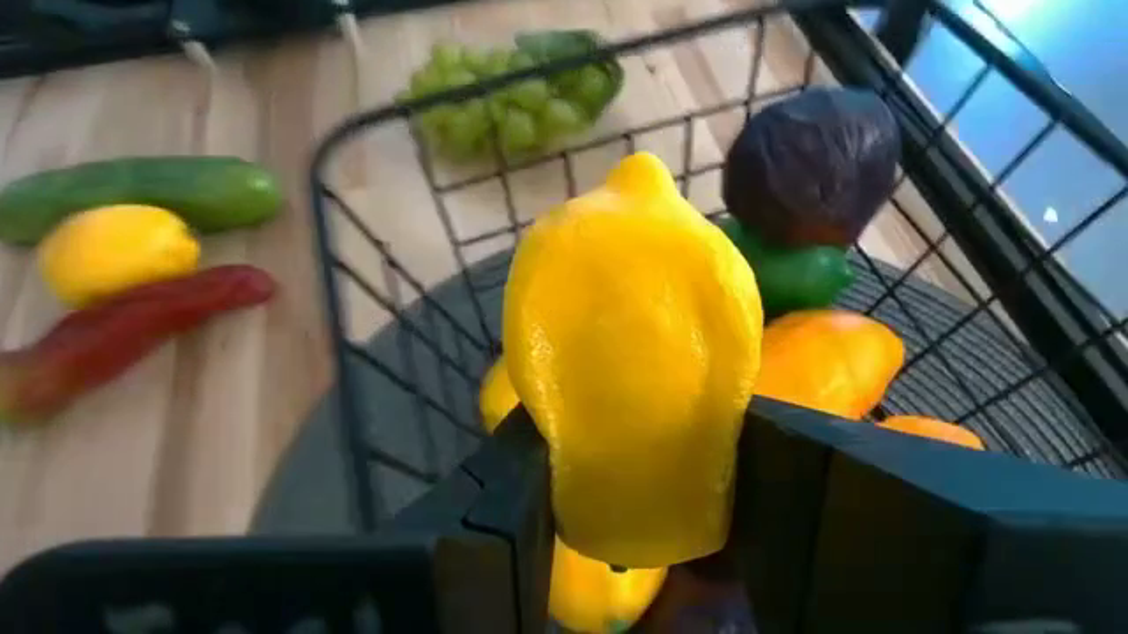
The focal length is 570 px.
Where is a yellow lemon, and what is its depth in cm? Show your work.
Pixel: (637, 335)
Edge pixels: (590, 193), (703, 556)
Span in pixels = √((703 - 590)² + (556 - 193)²) = 380 px
Physical span ≈ 6.2 cm
Distance = focal length · physical span / span in pixels = 570 · 6.2 / 380 = 9.3 cm
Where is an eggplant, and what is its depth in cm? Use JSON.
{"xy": [815, 162], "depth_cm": 19.5}
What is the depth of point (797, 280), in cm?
23.3
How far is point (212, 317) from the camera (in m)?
0.29
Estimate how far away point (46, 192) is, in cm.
29.9
